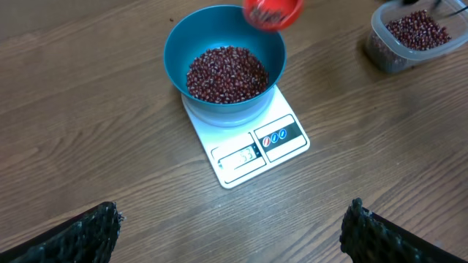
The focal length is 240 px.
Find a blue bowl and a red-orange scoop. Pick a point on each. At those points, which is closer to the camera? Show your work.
Blue bowl: at (175, 48), depth ≈ 34.6 cm
Red-orange scoop: at (272, 12), depth ≈ 25.6 cm
Comparison: 25.6 < 34.6
Closer to the camera: red-orange scoop
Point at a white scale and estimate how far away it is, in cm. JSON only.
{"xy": [248, 150], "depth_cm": 36.1}
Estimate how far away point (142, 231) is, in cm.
33.6
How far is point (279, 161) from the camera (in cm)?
35.9
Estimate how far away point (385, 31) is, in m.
0.377
